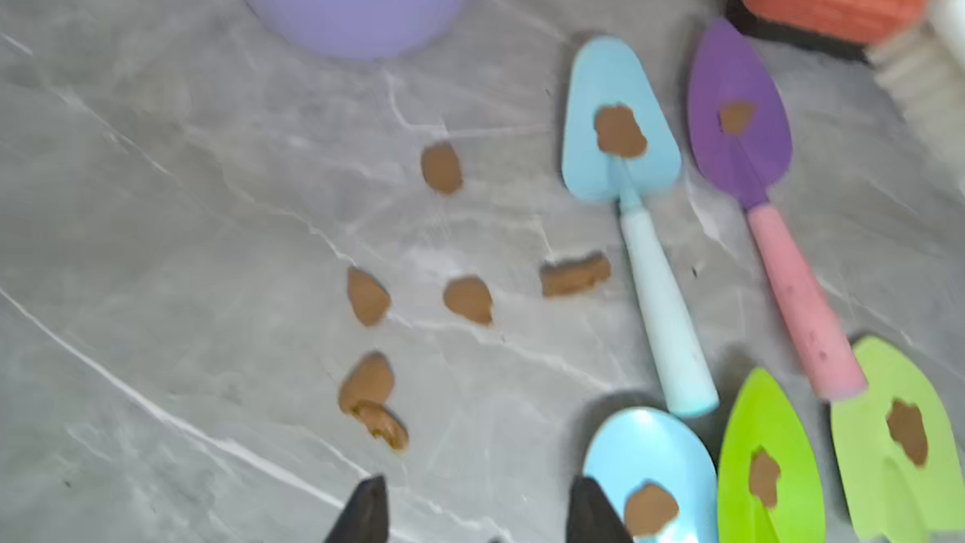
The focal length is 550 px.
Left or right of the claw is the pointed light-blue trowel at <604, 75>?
right

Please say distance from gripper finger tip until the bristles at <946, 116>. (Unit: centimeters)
14.4 centimeters

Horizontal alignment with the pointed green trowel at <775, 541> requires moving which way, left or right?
right

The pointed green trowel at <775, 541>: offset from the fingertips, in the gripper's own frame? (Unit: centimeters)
15.7 centimeters right; 18.8 centimeters down; 11.7 centimeters forward

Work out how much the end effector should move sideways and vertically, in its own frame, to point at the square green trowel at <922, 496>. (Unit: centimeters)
24.4 centimeters right; 17.9 centimeters down

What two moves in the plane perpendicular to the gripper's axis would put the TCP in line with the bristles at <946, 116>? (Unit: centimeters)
11.9 centimeters right; 4.4 centimeters up

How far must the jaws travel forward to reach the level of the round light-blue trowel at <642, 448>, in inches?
5.4 inches

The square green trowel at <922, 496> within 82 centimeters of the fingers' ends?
yes

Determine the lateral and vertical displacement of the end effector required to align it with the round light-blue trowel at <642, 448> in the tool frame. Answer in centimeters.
8.8 centimeters right; 14.7 centimeters down

